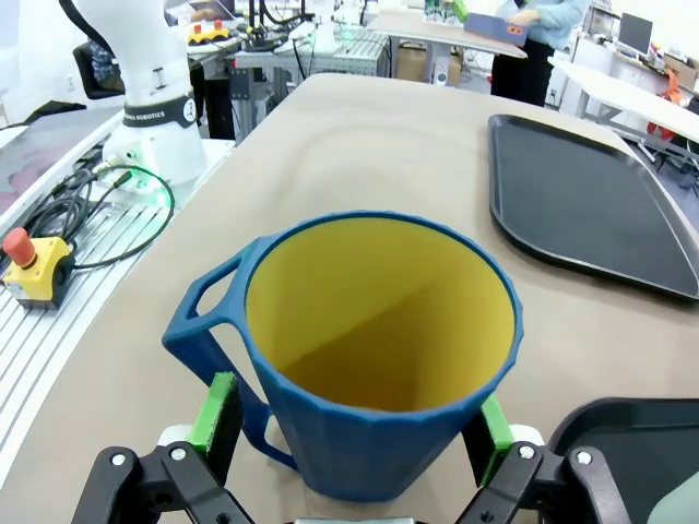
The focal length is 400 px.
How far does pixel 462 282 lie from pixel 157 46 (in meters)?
0.556

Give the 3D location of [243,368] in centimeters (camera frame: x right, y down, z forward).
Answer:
(-6.2, 5.6, 21.8)

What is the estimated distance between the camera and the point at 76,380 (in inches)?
7.82

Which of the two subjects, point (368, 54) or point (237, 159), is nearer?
point (237, 159)

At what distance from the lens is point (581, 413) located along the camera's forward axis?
0.613 feet

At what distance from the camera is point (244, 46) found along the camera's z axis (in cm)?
152.5

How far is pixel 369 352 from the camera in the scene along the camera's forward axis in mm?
150

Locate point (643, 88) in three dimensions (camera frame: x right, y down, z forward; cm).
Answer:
(271.1, -169.5, 262.8)

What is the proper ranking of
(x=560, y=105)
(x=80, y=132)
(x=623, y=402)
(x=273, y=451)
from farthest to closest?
1. (x=560, y=105)
2. (x=80, y=132)
3. (x=623, y=402)
4. (x=273, y=451)

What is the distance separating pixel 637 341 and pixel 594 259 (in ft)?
0.299

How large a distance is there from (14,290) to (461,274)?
535 mm

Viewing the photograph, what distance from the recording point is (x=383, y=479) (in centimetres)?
12.1

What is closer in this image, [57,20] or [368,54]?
[368,54]

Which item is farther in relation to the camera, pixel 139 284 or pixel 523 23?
pixel 523 23

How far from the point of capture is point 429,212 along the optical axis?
13.68 inches

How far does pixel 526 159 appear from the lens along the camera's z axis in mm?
445

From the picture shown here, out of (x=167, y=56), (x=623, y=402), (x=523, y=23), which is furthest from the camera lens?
(x=523, y=23)

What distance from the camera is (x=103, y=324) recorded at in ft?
0.764

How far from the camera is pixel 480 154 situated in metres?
0.451

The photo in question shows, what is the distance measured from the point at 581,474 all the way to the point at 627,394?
0.192 metres

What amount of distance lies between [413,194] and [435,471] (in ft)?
0.847

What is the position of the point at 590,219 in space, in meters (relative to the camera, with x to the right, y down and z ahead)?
(0.249, -0.054, 0.356)

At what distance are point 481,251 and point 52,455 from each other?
0.241m
